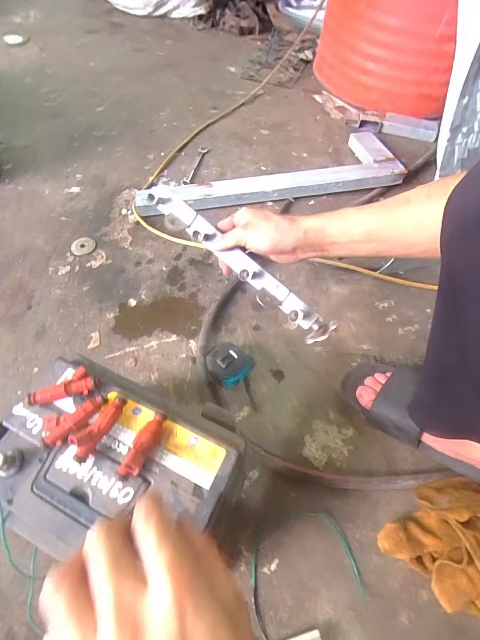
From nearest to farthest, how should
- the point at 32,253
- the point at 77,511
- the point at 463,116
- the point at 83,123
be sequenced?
1. the point at 77,511
2. the point at 463,116
3. the point at 32,253
4. the point at 83,123

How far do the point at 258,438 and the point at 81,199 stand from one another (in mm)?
697

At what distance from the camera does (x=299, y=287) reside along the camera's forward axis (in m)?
0.684

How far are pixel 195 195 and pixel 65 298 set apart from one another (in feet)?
1.199

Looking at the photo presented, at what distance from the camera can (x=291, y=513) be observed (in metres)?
0.479

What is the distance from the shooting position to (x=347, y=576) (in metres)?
0.441

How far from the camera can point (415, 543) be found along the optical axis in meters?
0.444

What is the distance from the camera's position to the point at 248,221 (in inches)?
17.75

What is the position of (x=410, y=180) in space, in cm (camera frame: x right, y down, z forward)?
(43.5, -35.5, 85.4)

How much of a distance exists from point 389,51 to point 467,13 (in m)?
0.640

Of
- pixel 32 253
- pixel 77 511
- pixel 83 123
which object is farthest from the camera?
pixel 83 123

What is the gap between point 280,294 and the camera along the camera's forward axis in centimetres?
47.1

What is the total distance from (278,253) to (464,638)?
541 mm

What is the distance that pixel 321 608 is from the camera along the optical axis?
16.69 inches

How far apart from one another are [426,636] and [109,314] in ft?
2.188

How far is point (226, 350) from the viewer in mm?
554

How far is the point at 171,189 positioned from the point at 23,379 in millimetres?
509

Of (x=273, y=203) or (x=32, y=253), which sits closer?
(x=32, y=253)

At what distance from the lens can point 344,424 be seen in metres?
0.543

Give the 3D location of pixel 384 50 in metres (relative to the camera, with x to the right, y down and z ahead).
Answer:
(0.439, -0.818, 1.019)

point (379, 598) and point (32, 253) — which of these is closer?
point (379, 598)

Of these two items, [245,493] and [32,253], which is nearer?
[245,493]

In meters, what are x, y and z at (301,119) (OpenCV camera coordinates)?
(0.188, -0.612, 1.024)
